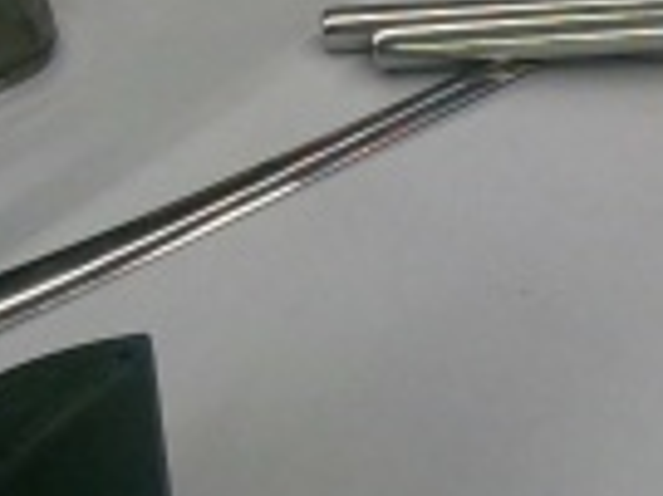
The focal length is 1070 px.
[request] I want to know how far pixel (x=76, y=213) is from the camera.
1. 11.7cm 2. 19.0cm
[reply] 2.
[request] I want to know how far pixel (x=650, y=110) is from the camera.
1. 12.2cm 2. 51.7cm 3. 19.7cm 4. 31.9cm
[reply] 3.
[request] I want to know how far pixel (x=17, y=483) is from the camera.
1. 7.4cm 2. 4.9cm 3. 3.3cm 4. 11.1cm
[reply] 1.
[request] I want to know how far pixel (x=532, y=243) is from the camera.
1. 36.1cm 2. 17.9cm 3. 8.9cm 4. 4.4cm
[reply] 2.
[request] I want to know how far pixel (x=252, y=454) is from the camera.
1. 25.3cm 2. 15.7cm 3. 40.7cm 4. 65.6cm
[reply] 2.
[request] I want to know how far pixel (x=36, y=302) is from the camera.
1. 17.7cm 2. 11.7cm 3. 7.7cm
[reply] 1.
